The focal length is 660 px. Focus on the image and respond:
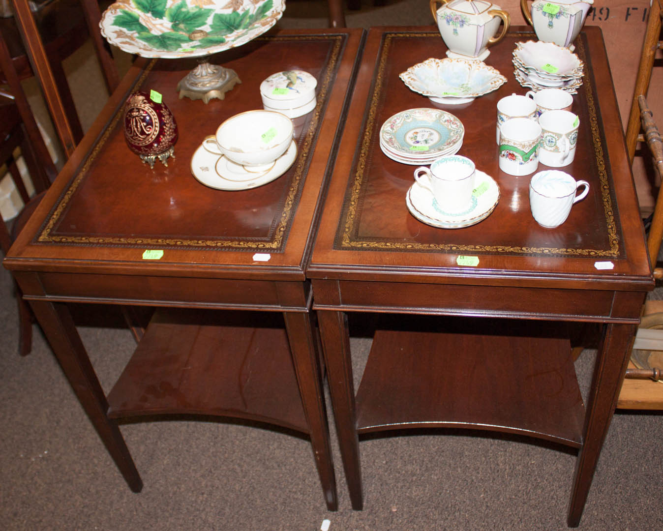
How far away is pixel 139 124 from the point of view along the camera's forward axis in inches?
49.3

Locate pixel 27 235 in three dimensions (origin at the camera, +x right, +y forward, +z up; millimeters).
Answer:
(-542, 1181, 53)

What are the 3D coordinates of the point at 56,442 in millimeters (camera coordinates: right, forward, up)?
(-731, 1761, -472)

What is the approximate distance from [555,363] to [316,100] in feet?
2.56

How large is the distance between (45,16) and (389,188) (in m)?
1.42

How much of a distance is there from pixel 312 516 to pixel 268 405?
0.32 meters

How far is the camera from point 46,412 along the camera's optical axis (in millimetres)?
1834

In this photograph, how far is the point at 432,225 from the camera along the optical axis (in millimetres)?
1096

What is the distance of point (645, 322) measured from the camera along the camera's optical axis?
1.47 meters

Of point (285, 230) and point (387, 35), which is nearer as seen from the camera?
point (285, 230)

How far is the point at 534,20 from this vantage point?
4.86 feet

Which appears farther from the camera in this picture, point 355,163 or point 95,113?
point 95,113

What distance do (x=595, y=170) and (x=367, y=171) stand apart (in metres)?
0.41

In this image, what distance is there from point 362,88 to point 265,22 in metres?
0.27

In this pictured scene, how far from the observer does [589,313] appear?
104 cm

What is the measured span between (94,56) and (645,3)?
254cm

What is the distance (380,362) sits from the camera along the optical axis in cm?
150

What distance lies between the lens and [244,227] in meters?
1.15

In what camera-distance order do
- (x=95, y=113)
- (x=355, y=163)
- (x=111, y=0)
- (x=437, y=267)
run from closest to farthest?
(x=437, y=267), (x=355, y=163), (x=95, y=113), (x=111, y=0)

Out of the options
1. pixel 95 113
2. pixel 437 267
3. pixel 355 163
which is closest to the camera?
pixel 437 267

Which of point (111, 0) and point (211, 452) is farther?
point (111, 0)

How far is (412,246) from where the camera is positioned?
1067 mm

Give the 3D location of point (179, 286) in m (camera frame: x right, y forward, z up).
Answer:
(-0.26, 1.14, -0.04)
